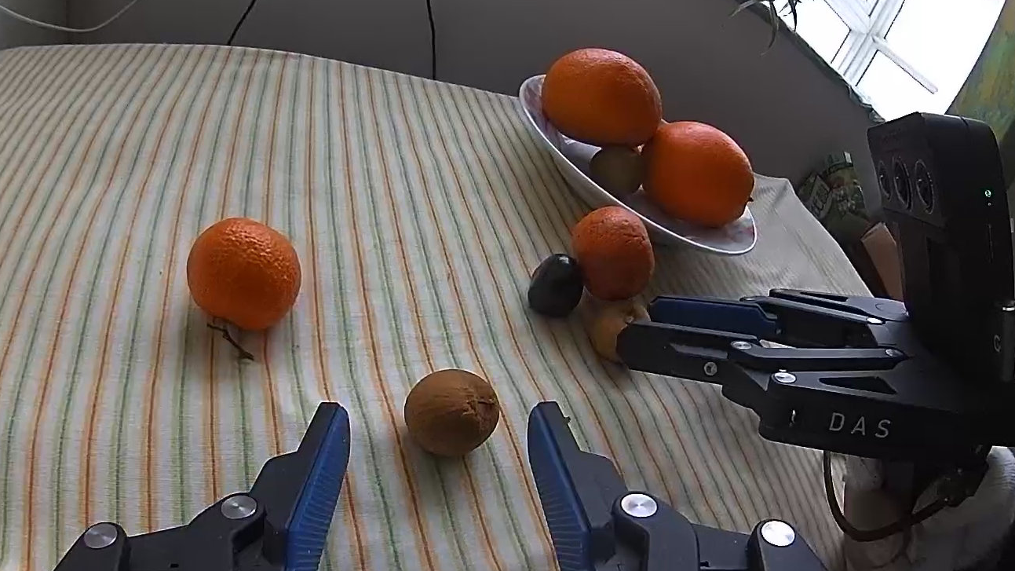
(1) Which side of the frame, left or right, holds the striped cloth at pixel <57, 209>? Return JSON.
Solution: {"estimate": "left"}
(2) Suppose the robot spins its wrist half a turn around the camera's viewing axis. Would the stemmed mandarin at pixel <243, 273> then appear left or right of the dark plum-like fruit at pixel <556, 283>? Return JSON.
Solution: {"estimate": "right"}
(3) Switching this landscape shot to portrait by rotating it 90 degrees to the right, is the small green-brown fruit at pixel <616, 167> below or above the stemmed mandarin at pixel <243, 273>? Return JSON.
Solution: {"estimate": "below"}
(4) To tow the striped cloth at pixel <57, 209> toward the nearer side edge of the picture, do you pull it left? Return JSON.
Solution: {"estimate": "yes"}
